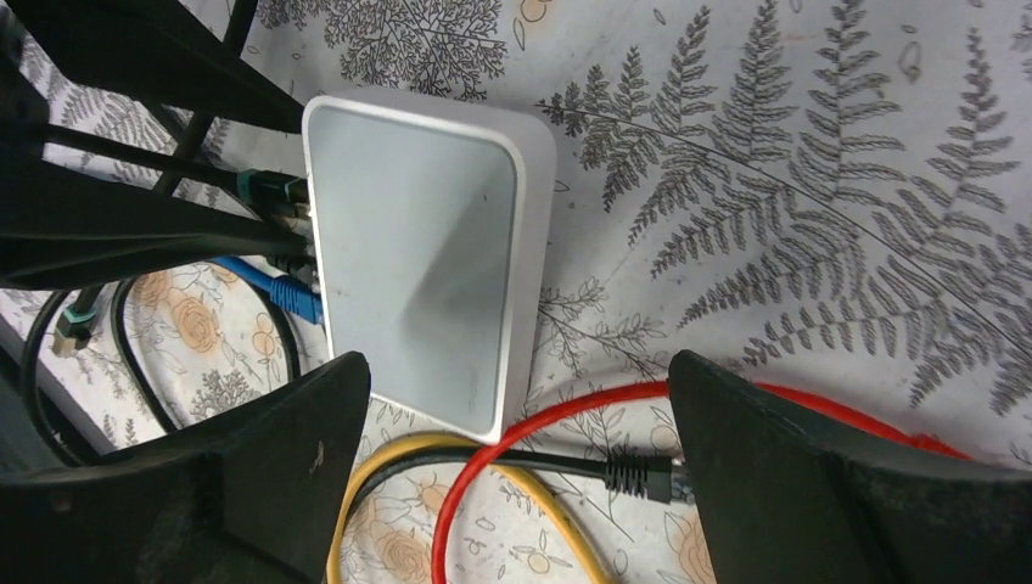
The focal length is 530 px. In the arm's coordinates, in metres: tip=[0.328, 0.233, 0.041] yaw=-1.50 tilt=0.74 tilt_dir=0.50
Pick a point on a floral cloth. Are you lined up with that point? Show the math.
Floral cloth: at (790, 234)
Spot straight below the gripper: (543, 341)
Gap right in the picture ~ 0.070 m
Gap up in the picture ~ 0.035 m
Picture right, in the arm's axes = (cos(yaw), sin(yaw)) = (cos(-1.50), sin(-1.50)) = (0.071, -0.997)
Picture up, in the arm's axes = (-sin(yaw), cos(yaw)) = (0.997, 0.071)
Move = gap right * picture right + gap up * picture up = 0.070 * (0.071, -0.997) + 0.035 * (0.997, 0.071) = (0.040, -0.067) m
Target = tip + move = (0.328, 0.233) + (0.040, -0.067) = (0.368, 0.166) m
Length of the move = sqrt(0.040**2 + (-0.067)**2) = 0.078 m
Lined up (within 0.02 m)? 0.078 >= 0.02, so no
